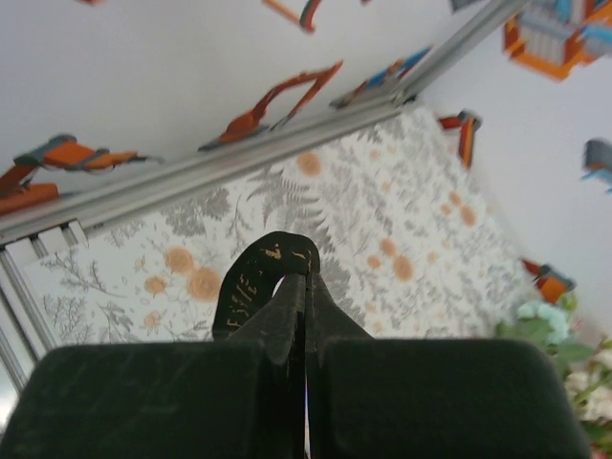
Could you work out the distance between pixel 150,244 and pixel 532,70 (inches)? Approximately 25.0 inches.
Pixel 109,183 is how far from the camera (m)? 0.461 meters or so.
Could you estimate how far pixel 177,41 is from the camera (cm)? It's roughly 30.4 centimeters from the lens.
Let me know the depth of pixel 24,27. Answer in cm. Close to 22.4 centimeters.
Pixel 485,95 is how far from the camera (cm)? It's 66.8 centimeters away.
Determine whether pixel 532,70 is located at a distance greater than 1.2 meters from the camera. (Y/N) N.
